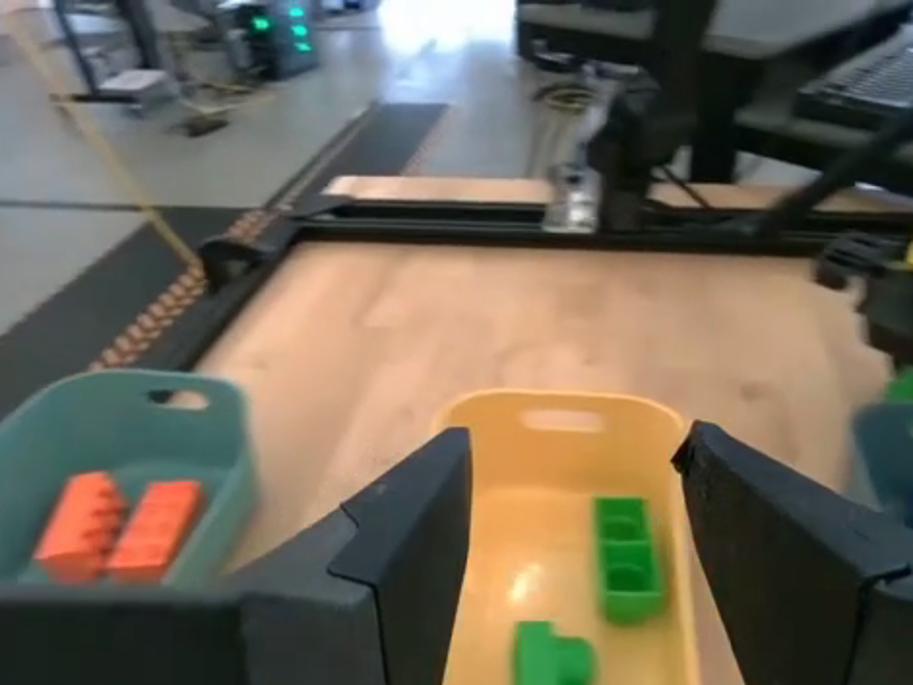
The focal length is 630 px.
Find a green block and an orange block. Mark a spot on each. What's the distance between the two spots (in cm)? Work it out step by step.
Green block: pixel (632, 575), depth ≈ 34.1 cm
Orange block: pixel (84, 522), depth ≈ 36.8 cm
Gap in the image plane ≈ 32.0 cm
Depth gap = 36.8 − 34.1 = 2.7 cm
Distance = √(gap in the image plane² + depth gap²) = √(32.0² + 2.7²) = 32.1 cm
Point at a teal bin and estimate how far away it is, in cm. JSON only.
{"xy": [97, 424], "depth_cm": 41.9}
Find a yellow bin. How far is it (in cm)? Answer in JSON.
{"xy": [572, 447], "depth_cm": 39.8}
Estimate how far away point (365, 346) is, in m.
0.558
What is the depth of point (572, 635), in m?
0.340
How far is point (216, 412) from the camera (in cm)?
41.2
